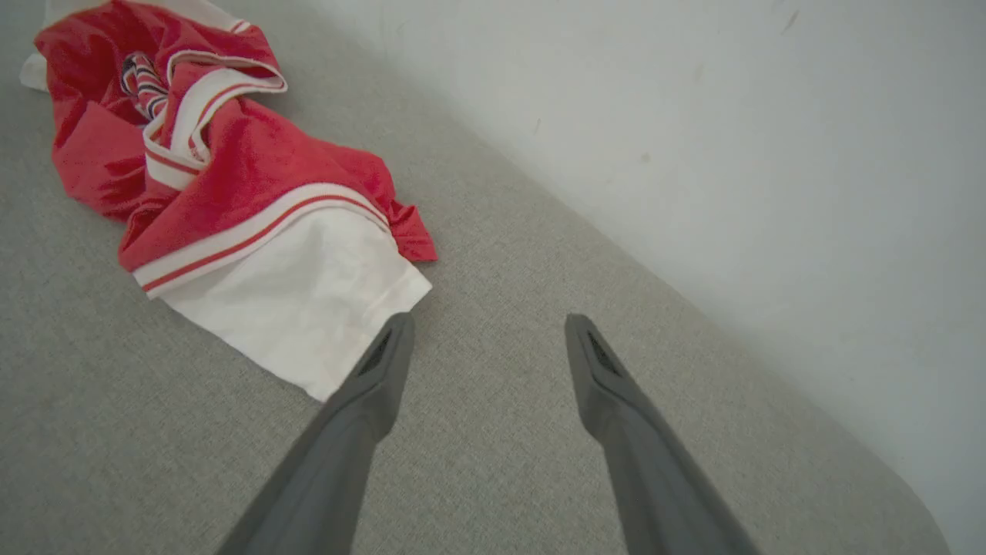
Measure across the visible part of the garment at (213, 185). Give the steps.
Physical size ≈ 12.3 cm
Opposite edges: (125, 268), (285, 119)
Size in pixels = √((285 − 125)² + (268 − 119)²) = 219 px
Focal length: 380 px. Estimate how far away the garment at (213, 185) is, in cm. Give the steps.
Depth = focal length × physical size / size in pixels = 380 × 12.3 / 219 = 21.3 cm
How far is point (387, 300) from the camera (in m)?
0.214
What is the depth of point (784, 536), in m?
0.251
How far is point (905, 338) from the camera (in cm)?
33.1
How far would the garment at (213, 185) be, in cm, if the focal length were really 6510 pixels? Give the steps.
Depth = focal length × physical size / size in pixels = 6510 × 12.3 / 219 = 365.6 cm
